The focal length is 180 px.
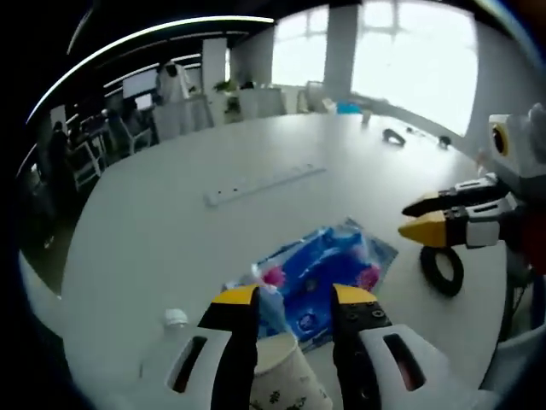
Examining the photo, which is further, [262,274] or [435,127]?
[435,127]

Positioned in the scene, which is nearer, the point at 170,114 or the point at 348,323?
the point at 348,323

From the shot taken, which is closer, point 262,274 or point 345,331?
point 345,331

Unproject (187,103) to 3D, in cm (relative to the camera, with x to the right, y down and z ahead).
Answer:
(-71.5, -73.3, 94.4)

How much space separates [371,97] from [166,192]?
2.58m

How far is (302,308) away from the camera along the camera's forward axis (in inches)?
6.73

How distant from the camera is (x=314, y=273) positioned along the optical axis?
18.5 cm

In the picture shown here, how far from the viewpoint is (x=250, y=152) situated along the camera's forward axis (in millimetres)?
513

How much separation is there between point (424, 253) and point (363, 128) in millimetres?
816

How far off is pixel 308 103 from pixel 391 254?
5.595 ft

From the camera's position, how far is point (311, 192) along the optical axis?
36.6 cm

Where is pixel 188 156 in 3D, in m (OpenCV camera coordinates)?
(-0.326, -0.170, 0.498)

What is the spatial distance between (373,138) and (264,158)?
542 millimetres

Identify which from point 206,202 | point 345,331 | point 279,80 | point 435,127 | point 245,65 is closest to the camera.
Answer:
point 345,331

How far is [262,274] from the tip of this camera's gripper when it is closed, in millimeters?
85

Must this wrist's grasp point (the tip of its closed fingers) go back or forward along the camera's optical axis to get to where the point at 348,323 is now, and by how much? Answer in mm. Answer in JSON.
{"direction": "back", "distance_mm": 55}

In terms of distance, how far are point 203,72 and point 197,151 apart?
16.429 ft

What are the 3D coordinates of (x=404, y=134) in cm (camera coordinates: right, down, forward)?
(73.5, -48.5, 92.7)

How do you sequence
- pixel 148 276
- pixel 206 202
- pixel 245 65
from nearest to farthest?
1. pixel 148 276
2. pixel 206 202
3. pixel 245 65

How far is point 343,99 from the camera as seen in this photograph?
233.5 cm

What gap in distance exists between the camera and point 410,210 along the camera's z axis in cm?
16.8

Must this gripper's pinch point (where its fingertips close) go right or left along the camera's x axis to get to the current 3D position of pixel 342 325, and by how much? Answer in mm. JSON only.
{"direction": "right", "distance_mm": 26}

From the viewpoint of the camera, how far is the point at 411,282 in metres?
0.21

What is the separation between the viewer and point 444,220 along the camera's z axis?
10.5cm

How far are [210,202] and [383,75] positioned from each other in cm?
257.8

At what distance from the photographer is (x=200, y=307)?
17.7 centimetres

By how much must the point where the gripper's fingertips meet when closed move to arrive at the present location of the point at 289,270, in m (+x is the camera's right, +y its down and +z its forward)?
(0.001, 0.020, 0.081)
